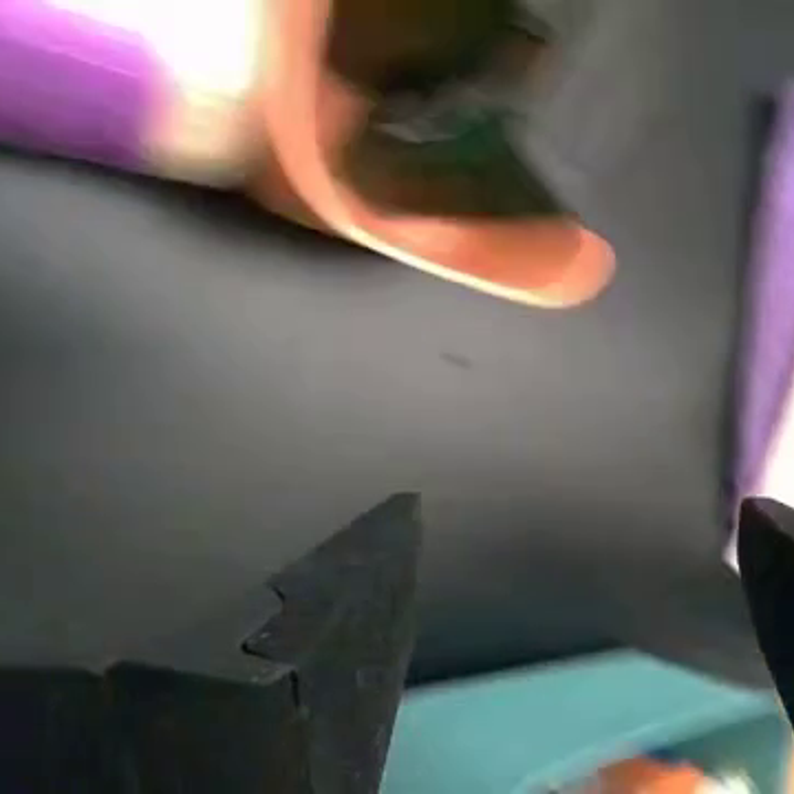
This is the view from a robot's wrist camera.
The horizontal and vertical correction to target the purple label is 0.105 m left and 0.070 m up.
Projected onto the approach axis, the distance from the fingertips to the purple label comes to 0.052 m.
